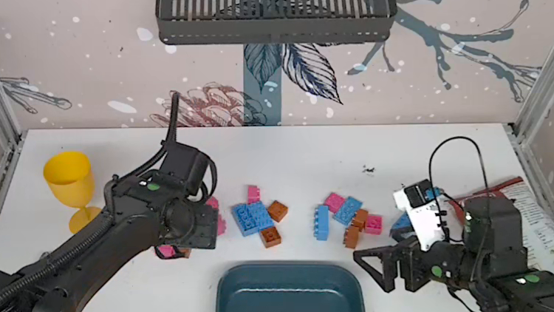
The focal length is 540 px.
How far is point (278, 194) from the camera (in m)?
1.119
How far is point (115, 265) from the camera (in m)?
0.596
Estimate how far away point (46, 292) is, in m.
0.493
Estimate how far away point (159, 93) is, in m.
1.227
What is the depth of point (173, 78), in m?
1.200
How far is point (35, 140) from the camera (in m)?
1.266
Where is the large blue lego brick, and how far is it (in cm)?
(252, 217), 107.2 cm
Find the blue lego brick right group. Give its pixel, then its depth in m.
(350, 205), 1.106 m
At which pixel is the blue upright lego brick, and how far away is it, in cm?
(322, 221), 106.2 cm
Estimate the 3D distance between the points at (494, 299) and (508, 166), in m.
0.670
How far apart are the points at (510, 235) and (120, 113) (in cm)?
88.4
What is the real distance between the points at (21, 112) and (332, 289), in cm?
81.0
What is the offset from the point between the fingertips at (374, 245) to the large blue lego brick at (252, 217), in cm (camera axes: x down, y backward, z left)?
-2.6, -22.8, 18.7
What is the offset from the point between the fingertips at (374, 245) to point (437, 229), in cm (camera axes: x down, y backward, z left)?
-3.4, 9.6, -6.5
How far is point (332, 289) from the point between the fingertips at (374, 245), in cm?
16.9
